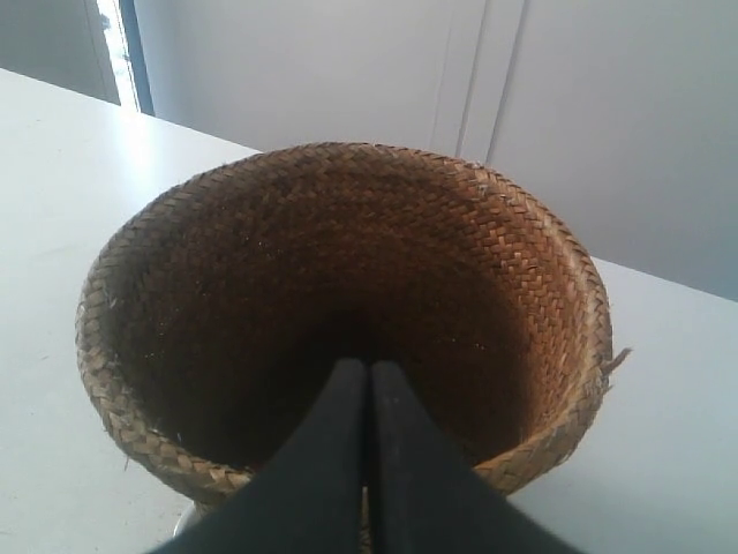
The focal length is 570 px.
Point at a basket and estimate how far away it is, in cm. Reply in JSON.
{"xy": [507, 264], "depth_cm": 36.8}
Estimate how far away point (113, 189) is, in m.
0.74
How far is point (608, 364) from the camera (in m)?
0.24
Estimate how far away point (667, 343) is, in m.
0.59
